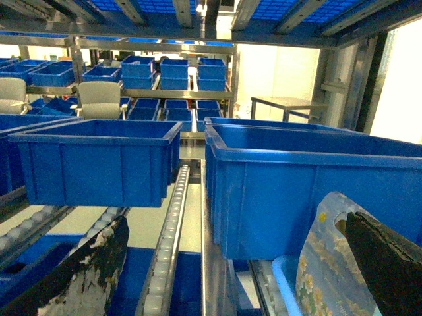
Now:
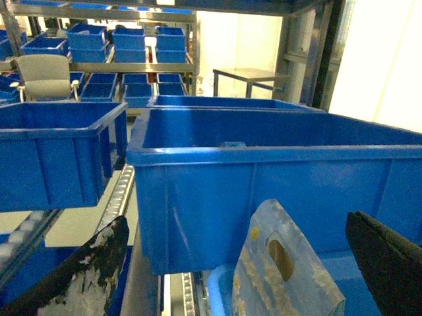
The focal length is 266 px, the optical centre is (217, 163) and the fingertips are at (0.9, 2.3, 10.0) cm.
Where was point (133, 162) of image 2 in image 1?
[221, 157]
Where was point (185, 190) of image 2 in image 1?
[260, 184]
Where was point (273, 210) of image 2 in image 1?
[339, 198]
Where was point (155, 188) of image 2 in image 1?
[235, 181]
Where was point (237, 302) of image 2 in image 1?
[303, 278]
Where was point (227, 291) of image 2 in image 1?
[289, 275]
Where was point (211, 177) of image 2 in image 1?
[282, 175]
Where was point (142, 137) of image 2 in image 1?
[221, 141]
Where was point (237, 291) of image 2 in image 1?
[303, 269]
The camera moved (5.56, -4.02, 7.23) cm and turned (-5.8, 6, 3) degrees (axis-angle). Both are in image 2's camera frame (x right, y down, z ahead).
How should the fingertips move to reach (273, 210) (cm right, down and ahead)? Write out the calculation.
Match in image 1: (339, 198)
Lens distortion: small
Corrected for the turn = (339, 198) rotated by (5.8, -6, -3) degrees = (307, 165)
Shift in y = 165 - 210 = -45 px
Pixels from centre = 165 - 163 = 2 px
Depth = (focal length × move down - pixels from centre × move ahead) / shift = (266 × (-4.02) - 2 × 7.23) / (-45) = (-1069.32 - 14.46) / (-45) = -1083.78 / (-45) = 24.1 cm
Right of the camera = (x - centre x) × depth / focal length = (273 - 217) × 24.1 / 266 = 5.1 cm
Down from the camera = (y - centre y) × depth / focal length = (210 - 163) × 24.1 / 266 = 4.3 cm
From the fingertips = (right, down, depth) - fingertips = (5.1, 4.3, 24.1) - (0.9, 2.3, 10.0) = (4.2, 2.0, 14.1) cm
Between the fingers? no
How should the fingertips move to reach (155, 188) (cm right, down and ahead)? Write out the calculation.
Match in image 1: (235, 181)
Lens distortion: small
Corrected for the turn = (235, 181) rotated by (5.8, -6, -3) degrees = (207, 154)
Shift in x = 207 - 155 = 52 px
Pixels from centre = 207 - 217 = -10 px
Depth = (focal length × move right - pixels from centre × move ahead) / shift = (266 × 5.56 - (-10) × 7.23) / 52 = (1478.96 - (-72.3)) / 52 = 1551.26 / 52 = 29.8 cm
Right of the camera = (x - centre x) × depth / focal length = (155 - 217) × 29.8 / 266 = -6.9 cm
Down from the camera = (y - centre y) × depth / focal length = (188 - 163) × 29.8 / 266 = 2.8 cm
From the fingertips = (right, down, depth) - fingertips = (-6.9, 2.8, 29.8) - (0.9, 2.3, 10.0) = (-7.8, 0.5, 19.8) cm
Between the fingers? no
